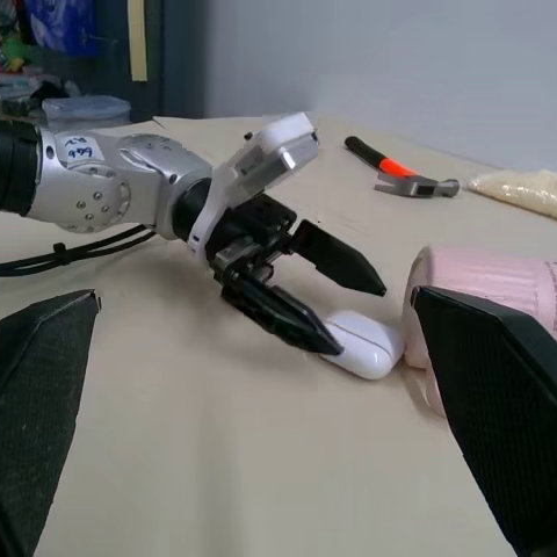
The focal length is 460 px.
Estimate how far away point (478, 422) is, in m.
0.076
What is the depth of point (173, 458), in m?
0.223
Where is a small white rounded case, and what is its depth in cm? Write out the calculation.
Pixel: (364, 344)
Opposite edges: (348, 370), (371, 319)
Size in pixels = sqrt((371 - 348)^2 + (370 - 319)^2) = 56 px
Actual size: about 3.5 cm
Distance from the camera = focal length * actual size / size in pixels = 460 * 3.5 / 56 = 28.8 cm
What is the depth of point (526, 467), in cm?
6.5
